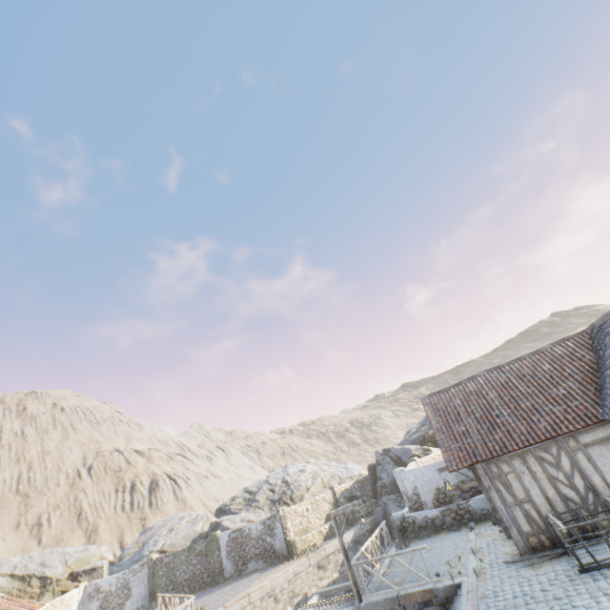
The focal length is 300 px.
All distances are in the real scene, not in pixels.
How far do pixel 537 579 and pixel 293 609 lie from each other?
52.6 feet

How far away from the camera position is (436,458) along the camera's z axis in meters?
25.8

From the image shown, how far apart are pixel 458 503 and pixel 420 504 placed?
7.43 feet

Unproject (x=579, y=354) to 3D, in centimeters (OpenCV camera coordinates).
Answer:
(1144, 204, 1269)

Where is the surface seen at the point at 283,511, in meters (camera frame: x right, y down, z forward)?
(-1.71, 16.50, 24.39)

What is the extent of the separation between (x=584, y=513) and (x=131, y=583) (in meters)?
32.6

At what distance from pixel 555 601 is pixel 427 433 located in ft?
84.1

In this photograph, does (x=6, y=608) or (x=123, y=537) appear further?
(x=123, y=537)

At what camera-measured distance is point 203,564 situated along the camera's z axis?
2450 cm

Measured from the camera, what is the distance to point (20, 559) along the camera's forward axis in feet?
90.4

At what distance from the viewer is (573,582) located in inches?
315

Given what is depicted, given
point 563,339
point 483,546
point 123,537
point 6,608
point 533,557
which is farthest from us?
point 123,537

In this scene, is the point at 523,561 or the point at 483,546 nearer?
the point at 523,561

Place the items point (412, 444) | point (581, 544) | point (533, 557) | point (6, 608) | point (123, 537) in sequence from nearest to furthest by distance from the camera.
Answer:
point (581, 544) → point (533, 557) → point (6, 608) → point (412, 444) → point (123, 537)

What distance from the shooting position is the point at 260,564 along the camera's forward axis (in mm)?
23312

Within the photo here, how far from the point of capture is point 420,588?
35.2 feet

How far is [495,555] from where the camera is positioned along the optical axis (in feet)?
36.6

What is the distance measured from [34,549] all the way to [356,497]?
45751mm

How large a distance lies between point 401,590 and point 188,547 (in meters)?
21.8

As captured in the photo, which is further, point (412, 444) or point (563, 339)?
point (412, 444)

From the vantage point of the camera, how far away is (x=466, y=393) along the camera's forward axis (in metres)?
14.3

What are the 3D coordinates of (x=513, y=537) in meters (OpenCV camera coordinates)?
(7.08, 7.89, 10.38)

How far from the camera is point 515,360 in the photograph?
1425 cm
